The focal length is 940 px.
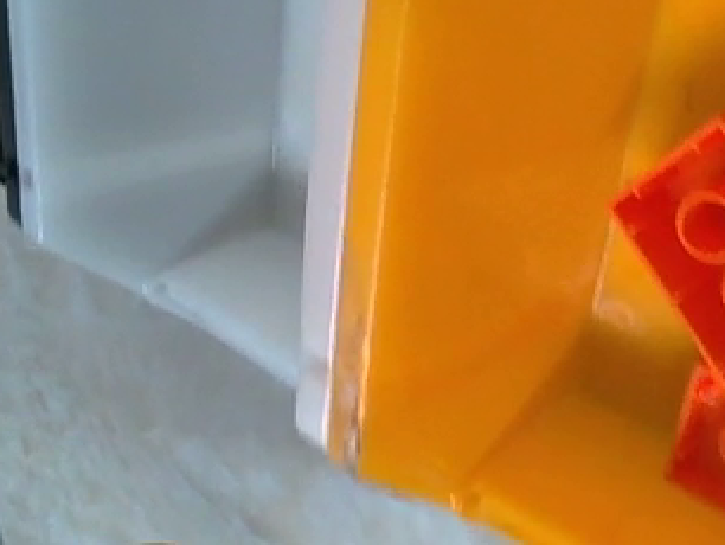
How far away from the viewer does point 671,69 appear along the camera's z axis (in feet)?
0.63

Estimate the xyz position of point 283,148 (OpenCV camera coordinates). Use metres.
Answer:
(-0.024, -0.039, 0.297)

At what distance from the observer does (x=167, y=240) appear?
283 mm

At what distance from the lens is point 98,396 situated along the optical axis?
1.481ft

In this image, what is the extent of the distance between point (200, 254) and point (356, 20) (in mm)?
153

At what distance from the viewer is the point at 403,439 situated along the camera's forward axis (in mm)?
188

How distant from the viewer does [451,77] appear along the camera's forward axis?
15.4 centimetres

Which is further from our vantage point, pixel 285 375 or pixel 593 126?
pixel 285 375

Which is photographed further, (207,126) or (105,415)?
(105,415)

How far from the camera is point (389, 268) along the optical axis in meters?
0.16

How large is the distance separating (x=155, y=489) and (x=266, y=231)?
186 millimetres

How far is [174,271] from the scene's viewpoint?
286mm

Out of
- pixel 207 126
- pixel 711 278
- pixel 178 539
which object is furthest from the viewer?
pixel 178 539

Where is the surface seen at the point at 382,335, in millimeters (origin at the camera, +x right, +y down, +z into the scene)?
(4, 11, 170)

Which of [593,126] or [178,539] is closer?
[593,126]

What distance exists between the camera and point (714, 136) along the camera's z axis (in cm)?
16.7

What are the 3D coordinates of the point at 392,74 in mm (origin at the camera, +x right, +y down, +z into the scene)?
(5, -31, 148)

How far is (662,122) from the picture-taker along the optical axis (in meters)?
0.20

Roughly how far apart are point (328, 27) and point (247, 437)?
0.777 ft

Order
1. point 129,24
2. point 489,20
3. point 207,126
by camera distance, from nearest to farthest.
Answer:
1. point 489,20
2. point 129,24
3. point 207,126

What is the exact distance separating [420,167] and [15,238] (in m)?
0.36

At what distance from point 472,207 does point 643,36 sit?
2.20 inches
